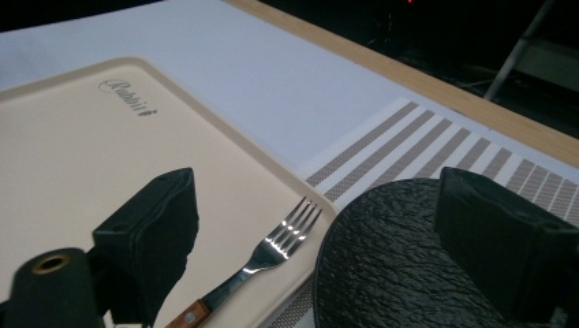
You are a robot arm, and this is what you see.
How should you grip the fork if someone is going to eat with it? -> Grip it by its handle and keep your fingers off the tines.
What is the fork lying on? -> The beige tray
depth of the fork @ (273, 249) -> 22.0 cm
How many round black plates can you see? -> One
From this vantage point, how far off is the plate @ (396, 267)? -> 20.9 cm
